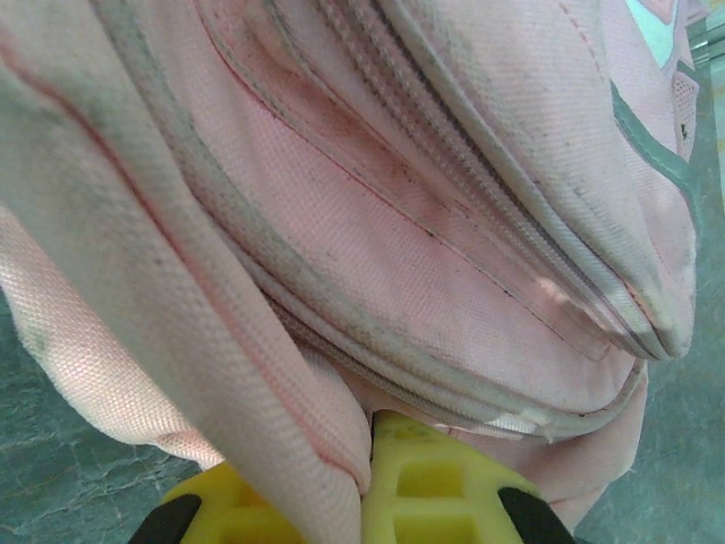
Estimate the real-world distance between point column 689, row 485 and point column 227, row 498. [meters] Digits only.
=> 0.45
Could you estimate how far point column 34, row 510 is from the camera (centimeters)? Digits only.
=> 12
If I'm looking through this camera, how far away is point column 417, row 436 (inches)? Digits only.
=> 3
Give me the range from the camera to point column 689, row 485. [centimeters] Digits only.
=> 37
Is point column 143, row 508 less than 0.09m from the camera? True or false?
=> False
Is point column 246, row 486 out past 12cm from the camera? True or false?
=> False
